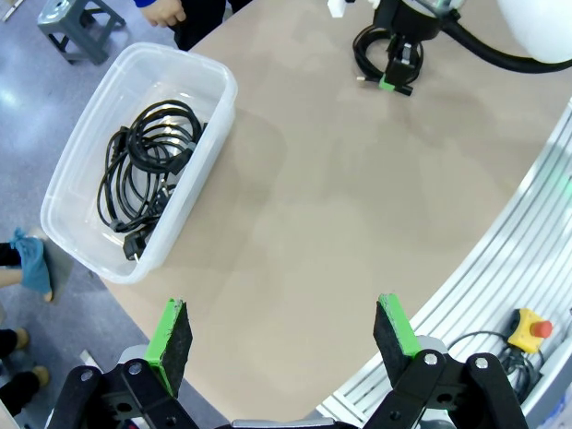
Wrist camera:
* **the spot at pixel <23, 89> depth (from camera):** 163.5 centimeters
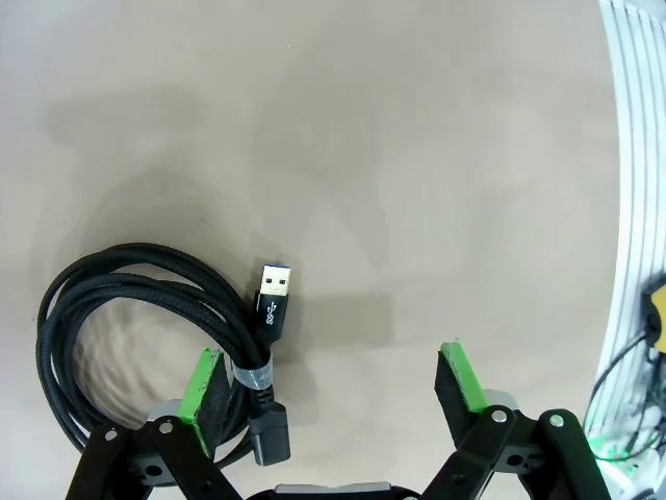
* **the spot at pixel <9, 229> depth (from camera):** 14.8 centimeters
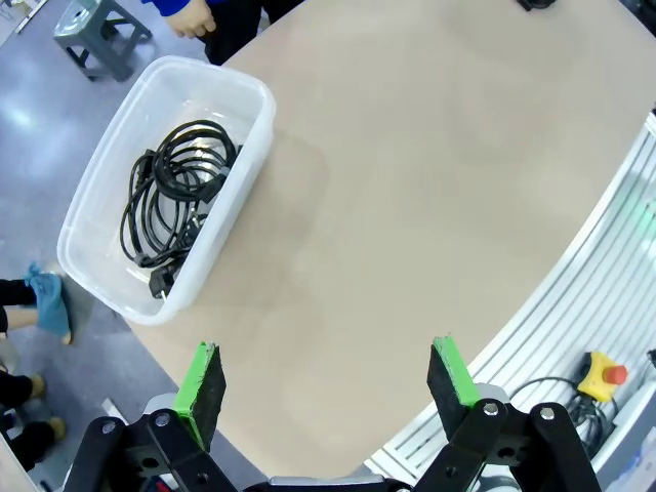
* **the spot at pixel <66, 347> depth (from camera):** 146.9 centimeters
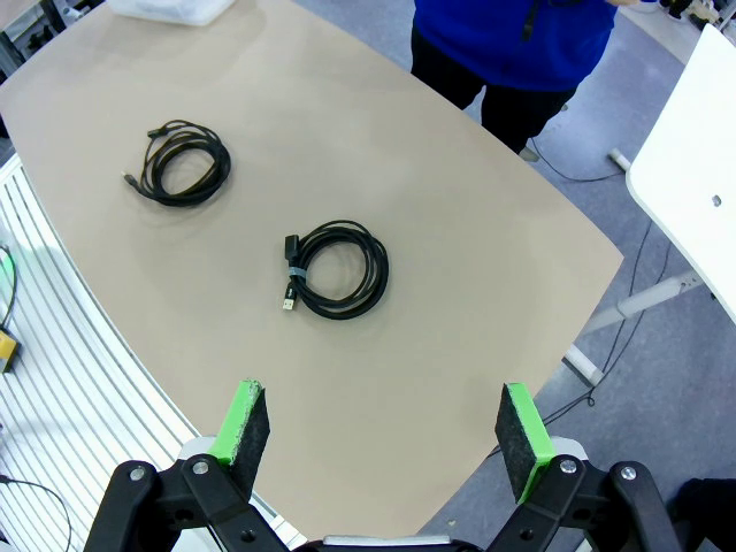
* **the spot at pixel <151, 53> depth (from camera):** 63.1 centimeters
